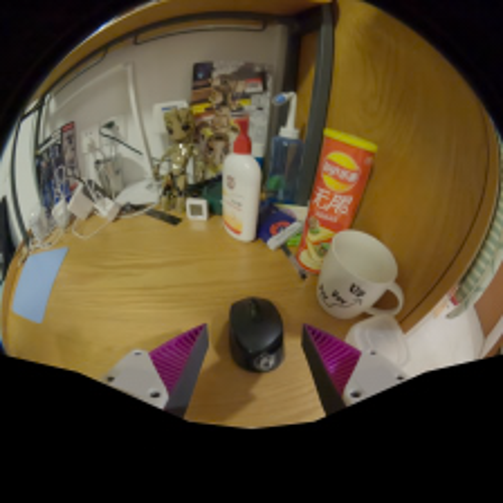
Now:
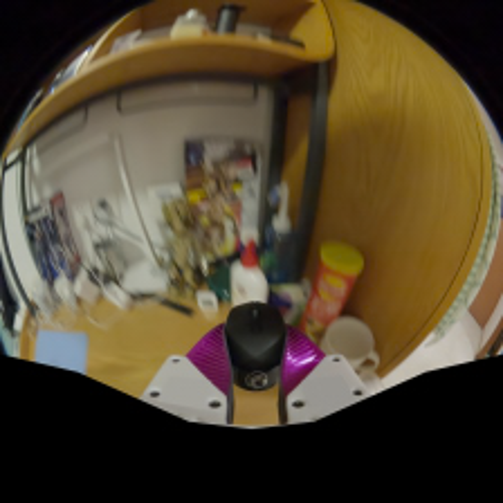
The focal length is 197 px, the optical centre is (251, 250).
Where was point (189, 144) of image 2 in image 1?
[199, 65]
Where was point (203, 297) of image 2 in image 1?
[192, 203]
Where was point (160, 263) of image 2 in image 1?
[156, 176]
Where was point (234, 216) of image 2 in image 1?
[239, 128]
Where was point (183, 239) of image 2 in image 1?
[181, 146]
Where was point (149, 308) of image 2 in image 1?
[135, 218]
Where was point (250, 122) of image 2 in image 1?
[263, 53]
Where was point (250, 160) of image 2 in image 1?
[260, 80]
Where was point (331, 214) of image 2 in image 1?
[342, 120]
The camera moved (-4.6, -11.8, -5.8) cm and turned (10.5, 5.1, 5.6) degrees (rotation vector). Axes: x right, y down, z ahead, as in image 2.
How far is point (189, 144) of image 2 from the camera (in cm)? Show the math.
Same point in image 1: (199, 65)
Lens distortion: too large to triangulate
Depth by eye ≈ 38.4 cm
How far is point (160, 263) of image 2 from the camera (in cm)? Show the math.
Same point in image 1: (156, 176)
Lens distortion: too large to triangulate
Depth by eye ≈ 48.7 cm
